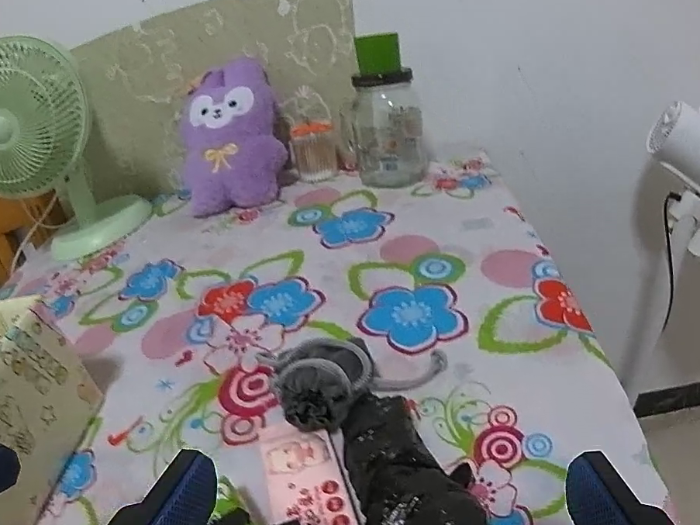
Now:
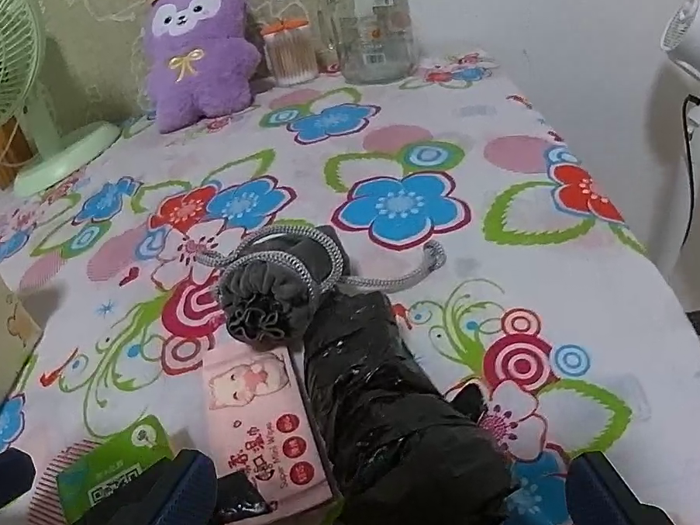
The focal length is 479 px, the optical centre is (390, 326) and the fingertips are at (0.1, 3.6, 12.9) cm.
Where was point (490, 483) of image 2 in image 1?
out of view
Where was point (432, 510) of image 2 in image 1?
out of view
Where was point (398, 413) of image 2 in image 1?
[414, 482]
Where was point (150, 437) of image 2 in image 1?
[225, 492]
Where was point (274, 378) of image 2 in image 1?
[319, 454]
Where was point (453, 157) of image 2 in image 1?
[455, 271]
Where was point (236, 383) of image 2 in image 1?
[289, 455]
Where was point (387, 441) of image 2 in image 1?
[406, 500]
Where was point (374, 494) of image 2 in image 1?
out of view
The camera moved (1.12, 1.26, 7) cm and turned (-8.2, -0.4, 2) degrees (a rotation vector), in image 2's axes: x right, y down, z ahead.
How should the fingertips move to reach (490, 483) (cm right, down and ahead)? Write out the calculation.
Match in image 1: out of view, so can't triangulate
Depth: about 11.5 cm
Right of the camera: about 2.5 cm
Down from the camera: about 4.0 cm
From the fingertips = (right, down, depth) - fingertips = (2.5, 4.0, 11.5) - (0.1, 3.6, 12.9) = (2.4, 0.4, -1.4) cm
Is that point where the fingertips would close? maybe
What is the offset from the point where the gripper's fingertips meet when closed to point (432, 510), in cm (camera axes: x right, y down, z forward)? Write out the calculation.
Match in image 1: out of view, so can't triangulate
Depth: about 11.6 cm
Right of the camera: about 1.1 cm
Down from the camera: about 4.7 cm
From the fingertips = (right, down, depth) - fingertips = (1.1, 4.7, 11.6) - (0.1, 3.6, 12.9) = (1.0, 1.1, -1.3) cm
Is that point where the fingertips would close? yes
